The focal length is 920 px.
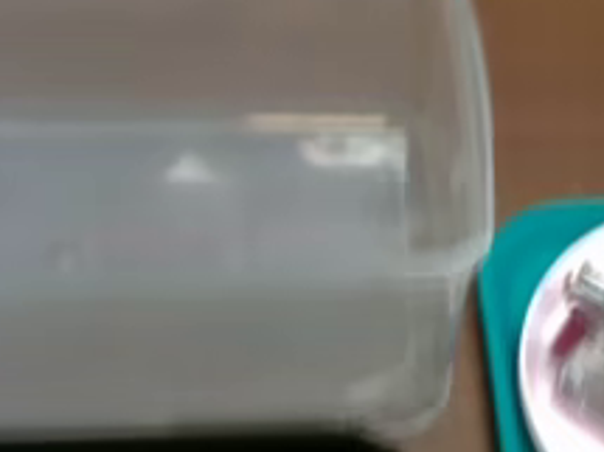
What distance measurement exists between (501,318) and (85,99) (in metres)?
0.221

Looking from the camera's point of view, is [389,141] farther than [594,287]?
Yes

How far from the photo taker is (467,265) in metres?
0.271

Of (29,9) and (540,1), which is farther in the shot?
(540,1)

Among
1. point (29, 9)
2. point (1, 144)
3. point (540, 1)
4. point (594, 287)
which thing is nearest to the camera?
point (594, 287)

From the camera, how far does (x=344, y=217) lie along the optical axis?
42.1 centimetres

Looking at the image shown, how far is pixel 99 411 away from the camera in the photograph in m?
0.345

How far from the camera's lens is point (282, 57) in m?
0.436

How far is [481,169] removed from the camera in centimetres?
29.4

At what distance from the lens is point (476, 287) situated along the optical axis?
0.393 m

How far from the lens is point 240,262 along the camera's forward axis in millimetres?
403

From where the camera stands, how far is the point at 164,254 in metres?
0.410

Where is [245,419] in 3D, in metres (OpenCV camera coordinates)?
(-0.020, 0.073, 0.350)

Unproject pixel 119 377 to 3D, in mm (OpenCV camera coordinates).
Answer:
(-62, 53, 333)

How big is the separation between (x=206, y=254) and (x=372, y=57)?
11.8 cm

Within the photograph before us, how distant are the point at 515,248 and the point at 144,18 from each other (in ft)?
0.618

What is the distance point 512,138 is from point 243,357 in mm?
210

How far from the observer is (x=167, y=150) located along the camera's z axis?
454 millimetres

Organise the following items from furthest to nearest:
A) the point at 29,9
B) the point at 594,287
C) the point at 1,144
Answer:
the point at 1,144
the point at 29,9
the point at 594,287

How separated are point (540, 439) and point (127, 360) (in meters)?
0.147

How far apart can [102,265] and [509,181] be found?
0.622 ft

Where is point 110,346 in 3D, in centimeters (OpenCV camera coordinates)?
(-6.0, 4.0, 31.5)
